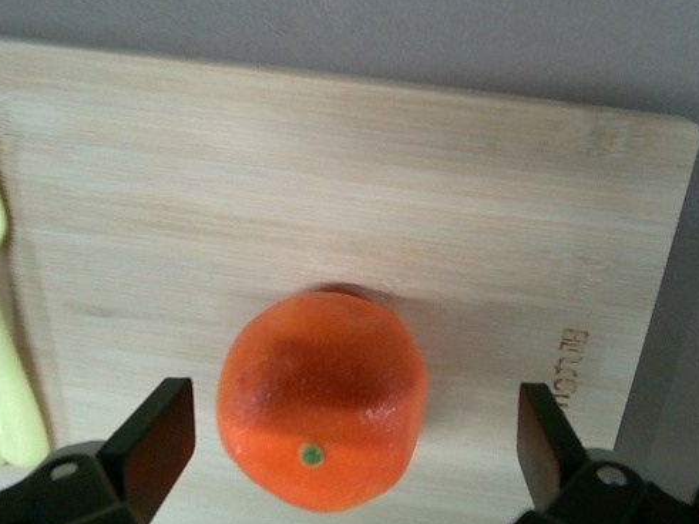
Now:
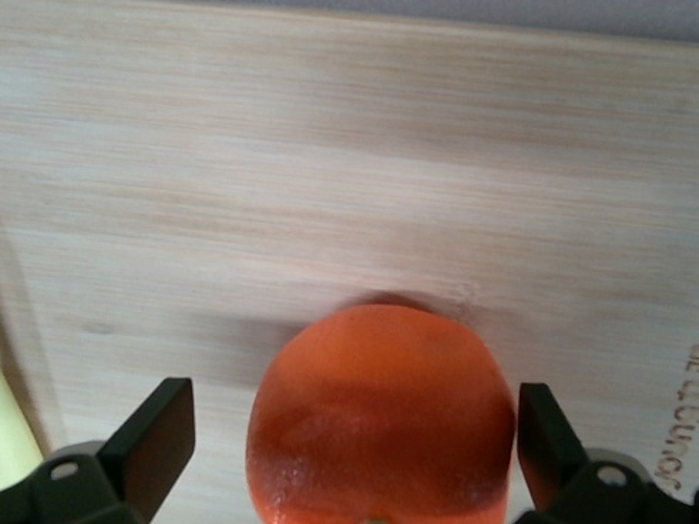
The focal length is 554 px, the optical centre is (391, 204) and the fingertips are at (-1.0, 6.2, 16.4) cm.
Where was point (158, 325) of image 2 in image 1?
[147, 309]
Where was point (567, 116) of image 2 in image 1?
[461, 151]
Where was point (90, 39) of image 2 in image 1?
[105, 84]
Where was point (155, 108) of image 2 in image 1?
[153, 138]
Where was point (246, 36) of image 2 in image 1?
[225, 86]
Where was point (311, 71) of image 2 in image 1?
[272, 114]
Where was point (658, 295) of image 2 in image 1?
[535, 289]
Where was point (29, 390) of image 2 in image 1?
[35, 365]
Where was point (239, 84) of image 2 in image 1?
[218, 122]
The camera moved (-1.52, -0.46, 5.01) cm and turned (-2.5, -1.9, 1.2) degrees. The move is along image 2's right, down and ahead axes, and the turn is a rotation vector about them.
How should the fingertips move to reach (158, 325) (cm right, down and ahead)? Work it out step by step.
In image 1: (147, 309)
Lens distortion: small
Corrected for the turn = (147, 309) rotated by (2.5, 1.9, -1.2) degrees = (172, 288)
Disparity in y = 288 - 325 = -37 px
Pixels from centre = 288 - 204 = 84 px
Depth = (focal length · move down - pixels from centre · move ahead) / disparity = (554 · (-0.46) - 84 · 5.01) / (-37) = (-254.84 - 420.84) / (-37) = -675.68 / (-37) = 18.3 cm
Right of the camera = (x - centre x) · depth / focal length = (158 - 391) · 18.3 / 554 = -7.7 cm
Down from the camera = (y - centre y) · depth / focal length = (325 - 204) · 18.3 / 554 = 4.0 cm
Offset = (right, down, depth) - fingertips = (-7.7, 4.0, 18.3) - (-1.0, 6.2, 16.4) = (-6.7, -2.2, 1.9) cm
Is that point where the fingertips would close? no
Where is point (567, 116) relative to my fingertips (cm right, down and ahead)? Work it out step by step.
In image 1: (461, 151)
Lens distortion: small
Corrected for the turn = (461, 151) rotated by (2.5, 1.9, -1.2) degrees = (479, 125)
Disparity in x = 479 - 567 = -88 px
Pixels from centre = 479 - 391 = 88 px
Depth = (focal length · move right - pixels from centre · move ahead) / disparity = (554 · (-1.52) - 88 · 5.01) / (-88) = (-842.08 - 440.88) / (-88) = -1282.96 / (-88) = 14.6 cm
Right of the camera = (x - centre x) · depth / focal length = (567 - 391) · 14.6 / 554 = 4.6 cm
Down from the camera = (y - centre y) · depth / focal length = (116 - 204) · 14.6 / 554 = -2.3 cm
Offset = (right, down, depth) - fingertips = (4.6, -2.3, 14.6) - (-1.0, 6.2, 16.4) = (5.6, -8.5, -1.8) cm
Is that point where the fingertips would close? no
